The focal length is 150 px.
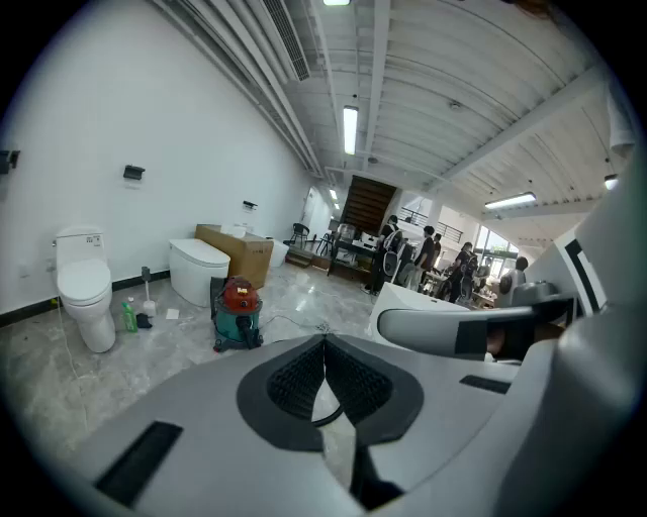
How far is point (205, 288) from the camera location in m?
1.123

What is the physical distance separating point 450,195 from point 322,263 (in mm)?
3694

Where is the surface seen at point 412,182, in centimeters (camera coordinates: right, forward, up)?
(226.6, 324.7, 194.7)

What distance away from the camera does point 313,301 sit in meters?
2.052

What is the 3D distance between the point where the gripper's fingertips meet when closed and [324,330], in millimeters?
1511

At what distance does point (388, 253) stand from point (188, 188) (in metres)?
3.227

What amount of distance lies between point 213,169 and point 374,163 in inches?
104.41

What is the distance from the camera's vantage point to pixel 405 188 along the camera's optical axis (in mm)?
3359

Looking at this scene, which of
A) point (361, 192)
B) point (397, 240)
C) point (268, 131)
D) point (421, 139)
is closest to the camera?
point (421, 139)

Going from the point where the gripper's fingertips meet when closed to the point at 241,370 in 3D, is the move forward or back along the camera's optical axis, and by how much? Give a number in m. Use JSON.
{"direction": "back", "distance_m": 0.047}

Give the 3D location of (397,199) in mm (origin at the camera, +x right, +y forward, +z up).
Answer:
(2065, 3766, 1659)

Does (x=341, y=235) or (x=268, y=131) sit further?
(x=341, y=235)

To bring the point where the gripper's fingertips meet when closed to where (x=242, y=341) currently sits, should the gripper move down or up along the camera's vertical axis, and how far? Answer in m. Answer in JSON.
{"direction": "down", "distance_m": 0.508}

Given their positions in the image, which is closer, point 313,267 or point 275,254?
point 275,254

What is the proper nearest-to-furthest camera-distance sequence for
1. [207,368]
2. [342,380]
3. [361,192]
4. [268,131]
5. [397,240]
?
[207,368] < [342,380] < [268,131] < [397,240] < [361,192]

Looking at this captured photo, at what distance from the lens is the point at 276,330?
1.262 meters

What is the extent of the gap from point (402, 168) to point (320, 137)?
1.942 metres

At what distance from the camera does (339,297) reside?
245.7 centimetres

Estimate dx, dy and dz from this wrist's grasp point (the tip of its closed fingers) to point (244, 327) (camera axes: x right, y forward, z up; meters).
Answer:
(-0.475, 0.705, -0.354)

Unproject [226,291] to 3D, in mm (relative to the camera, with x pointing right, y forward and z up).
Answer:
(-618, 891, -205)

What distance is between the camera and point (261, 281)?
1.900 metres

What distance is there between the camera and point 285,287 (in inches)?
87.33

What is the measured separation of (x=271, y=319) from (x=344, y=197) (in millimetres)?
5276

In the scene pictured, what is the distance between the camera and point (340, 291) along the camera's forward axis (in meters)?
2.735

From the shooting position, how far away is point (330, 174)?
4.001m

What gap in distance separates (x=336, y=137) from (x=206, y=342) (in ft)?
12.082
